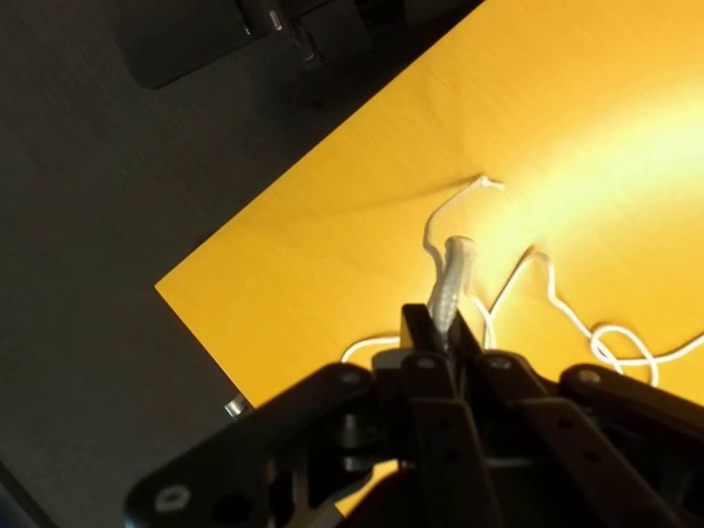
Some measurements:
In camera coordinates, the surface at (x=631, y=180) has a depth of 56.1cm.
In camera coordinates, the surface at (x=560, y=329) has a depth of 60.2cm.
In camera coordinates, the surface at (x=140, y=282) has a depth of 181.8cm.
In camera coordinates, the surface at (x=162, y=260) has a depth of 179.0cm.
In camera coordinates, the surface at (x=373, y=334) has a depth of 63.5cm.
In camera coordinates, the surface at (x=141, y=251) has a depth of 179.0cm.
